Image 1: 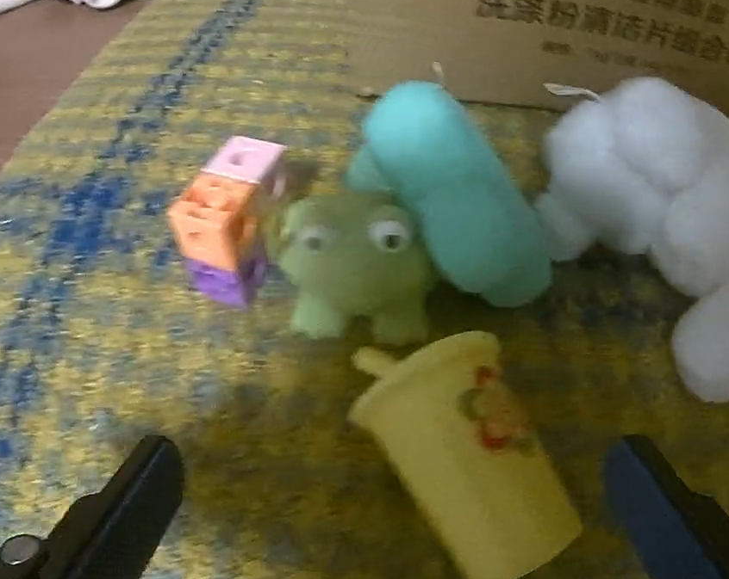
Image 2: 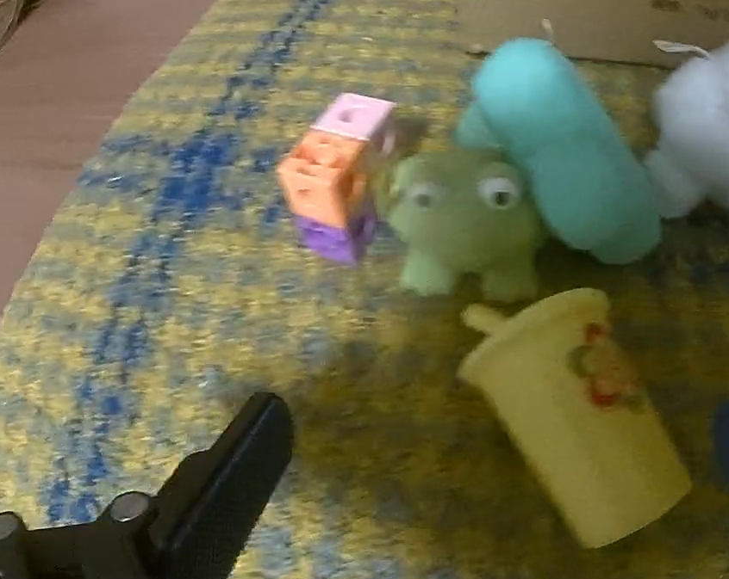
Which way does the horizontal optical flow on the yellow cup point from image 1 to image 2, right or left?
right
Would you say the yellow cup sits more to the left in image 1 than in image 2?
yes
